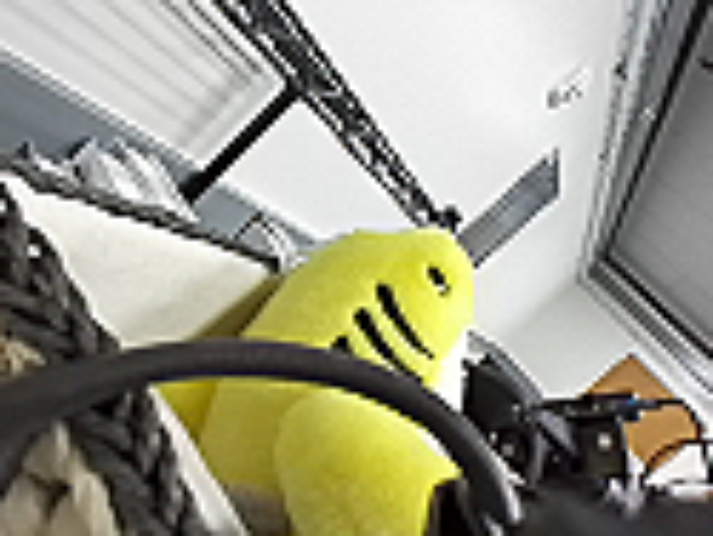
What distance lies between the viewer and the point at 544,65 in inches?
50.45

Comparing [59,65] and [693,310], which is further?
[693,310]

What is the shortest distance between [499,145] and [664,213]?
222.8cm

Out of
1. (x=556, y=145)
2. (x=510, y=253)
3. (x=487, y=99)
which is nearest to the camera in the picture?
(x=487, y=99)

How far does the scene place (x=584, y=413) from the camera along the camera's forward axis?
1.309 feet

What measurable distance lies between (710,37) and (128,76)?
6.608ft

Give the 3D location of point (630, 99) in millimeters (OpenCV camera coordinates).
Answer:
(939, -577, 1719)

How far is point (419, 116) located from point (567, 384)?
3846 mm

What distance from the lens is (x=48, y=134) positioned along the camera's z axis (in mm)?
622

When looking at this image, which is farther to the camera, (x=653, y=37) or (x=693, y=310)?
(x=693, y=310)

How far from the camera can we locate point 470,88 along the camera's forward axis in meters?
1.160

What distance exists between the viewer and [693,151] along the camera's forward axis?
7.832ft

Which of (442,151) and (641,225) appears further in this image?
(641,225)

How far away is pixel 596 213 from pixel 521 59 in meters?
1.897

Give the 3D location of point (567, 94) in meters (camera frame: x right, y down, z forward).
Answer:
(0.596, -0.490, 1.425)

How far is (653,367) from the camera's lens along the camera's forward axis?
417.3cm

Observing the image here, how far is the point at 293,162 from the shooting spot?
3.254ft

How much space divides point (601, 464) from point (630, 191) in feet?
10.782

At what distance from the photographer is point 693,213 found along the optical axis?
2.813 m

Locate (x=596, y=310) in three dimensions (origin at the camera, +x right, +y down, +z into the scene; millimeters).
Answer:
(2087, 372, 4343)

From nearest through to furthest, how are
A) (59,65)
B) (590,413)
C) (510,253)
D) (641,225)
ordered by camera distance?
(590,413)
(59,65)
(510,253)
(641,225)

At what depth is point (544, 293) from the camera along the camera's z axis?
391.4cm

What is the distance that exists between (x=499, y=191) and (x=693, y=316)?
3.225 meters
